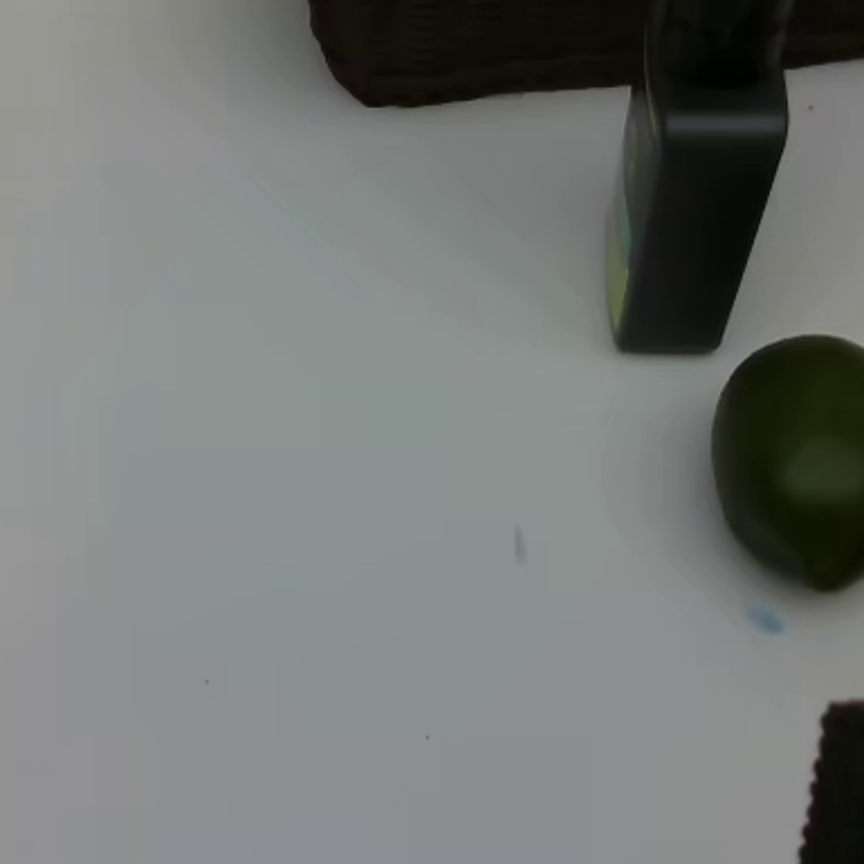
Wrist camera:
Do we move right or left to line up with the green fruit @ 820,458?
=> Confirmed: right.
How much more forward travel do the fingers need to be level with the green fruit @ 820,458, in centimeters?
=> 23 cm more.
